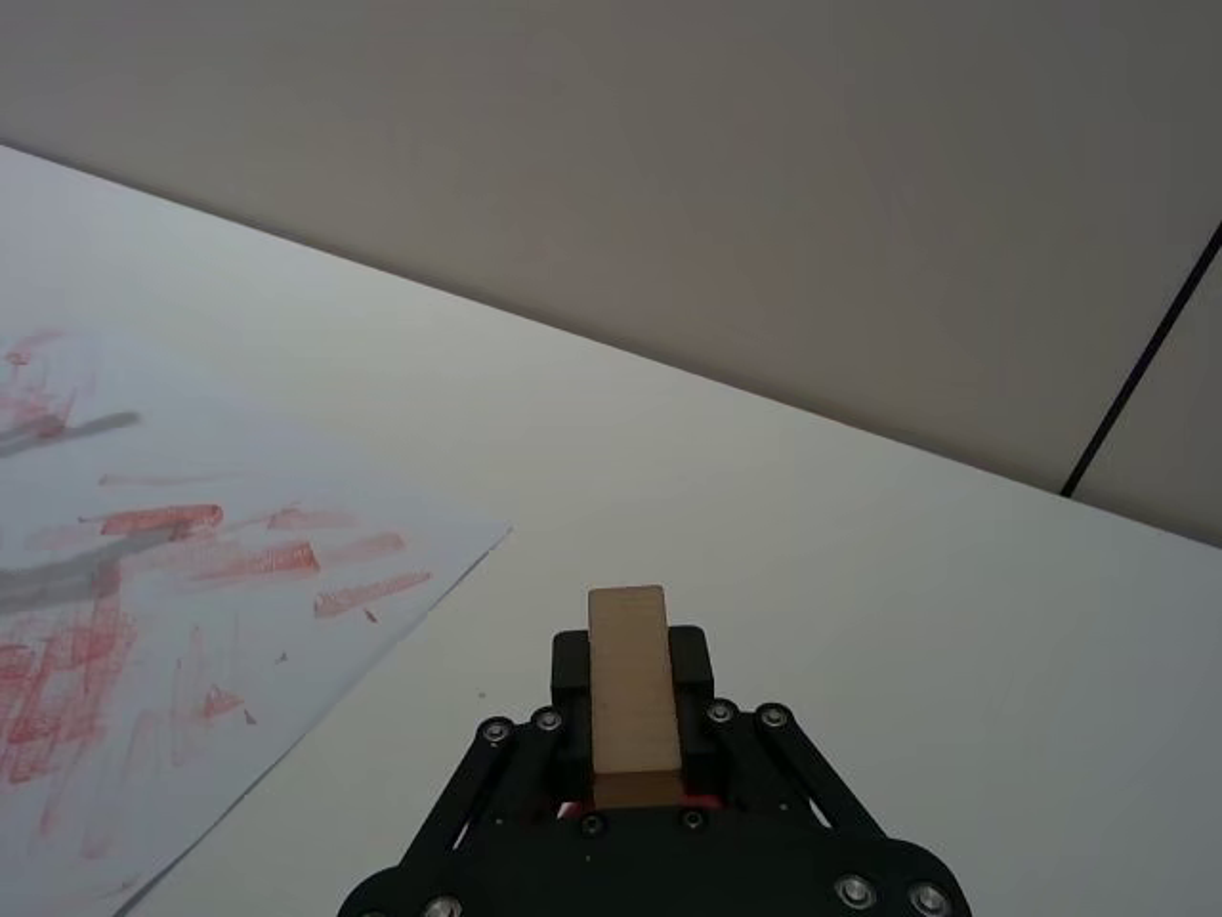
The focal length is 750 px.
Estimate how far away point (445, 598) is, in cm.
27.3
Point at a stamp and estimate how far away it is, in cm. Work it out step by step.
Pixel: (627, 690)
Edge pixels: (591, 698), (675, 694)
Size in pixels = sqrt((675 - 591)^2 + (698 - 694)^2) = 84 px
True size ≈ 1.7 cm
Depth = focal length * true size / size in pixels = 750 * 1.7 / 84 = 15.2 cm
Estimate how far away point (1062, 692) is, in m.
0.269
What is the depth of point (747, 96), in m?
0.350
